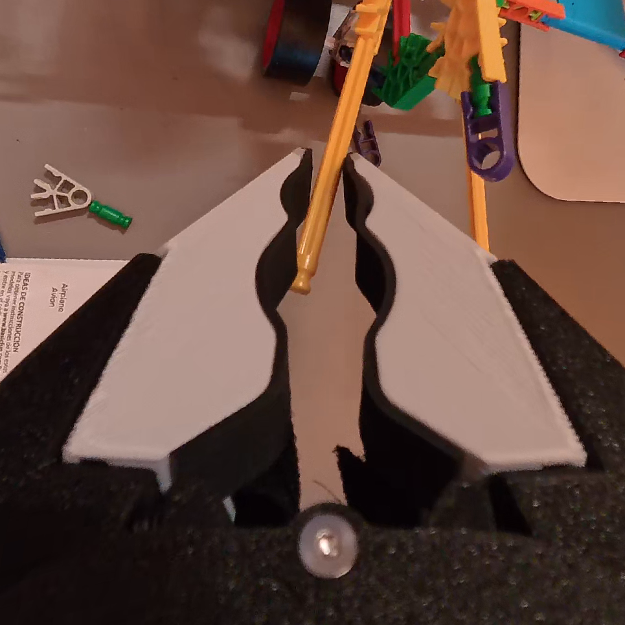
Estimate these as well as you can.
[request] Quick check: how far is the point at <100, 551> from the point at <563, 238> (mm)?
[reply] Close to 275 mm.
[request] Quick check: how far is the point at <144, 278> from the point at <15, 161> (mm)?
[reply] Close to 173 mm.
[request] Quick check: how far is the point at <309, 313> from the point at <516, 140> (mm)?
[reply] Close to 144 mm.
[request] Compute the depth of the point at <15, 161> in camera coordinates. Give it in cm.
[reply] Estimated at 22.0 cm.
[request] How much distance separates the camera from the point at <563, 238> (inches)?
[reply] About 10.8 in from the camera.
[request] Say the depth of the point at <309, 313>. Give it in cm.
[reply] Estimated at 25.7 cm.
